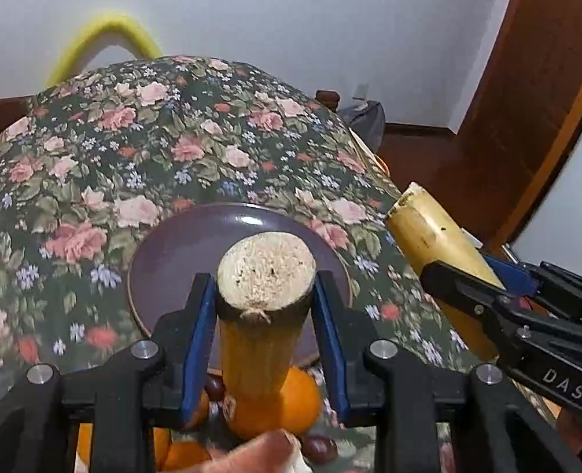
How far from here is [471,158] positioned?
2129 millimetres

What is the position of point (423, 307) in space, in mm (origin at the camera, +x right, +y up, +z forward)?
(144, -79, 365)

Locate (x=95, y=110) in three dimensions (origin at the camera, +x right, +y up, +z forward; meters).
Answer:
(-0.314, 0.197, 0.484)

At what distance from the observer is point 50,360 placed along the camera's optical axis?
207 millimetres

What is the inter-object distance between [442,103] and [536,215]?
47.99 inches

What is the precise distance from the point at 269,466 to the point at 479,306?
0.485ft

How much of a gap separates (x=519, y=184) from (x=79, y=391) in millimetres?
2254

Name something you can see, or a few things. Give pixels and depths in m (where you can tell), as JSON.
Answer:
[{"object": "small dark brown fruit", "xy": [319, 447], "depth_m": 0.215}, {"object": "wooden door", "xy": [560, 9]}, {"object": "round purple plate", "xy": [172, 260], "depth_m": 0.313}]

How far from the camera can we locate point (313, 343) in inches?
10.79

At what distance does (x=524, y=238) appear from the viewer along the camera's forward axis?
1257 mm

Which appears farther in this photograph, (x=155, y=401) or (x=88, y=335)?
(x=88, y=335)

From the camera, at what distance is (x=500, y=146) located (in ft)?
6.213

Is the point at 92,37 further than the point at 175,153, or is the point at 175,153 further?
the point at 92,37

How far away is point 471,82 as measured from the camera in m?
1.991

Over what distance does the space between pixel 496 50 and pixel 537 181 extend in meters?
1.176

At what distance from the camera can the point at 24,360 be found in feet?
0.637

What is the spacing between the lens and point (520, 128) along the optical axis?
1732mm

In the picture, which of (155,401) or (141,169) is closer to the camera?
(155,401)
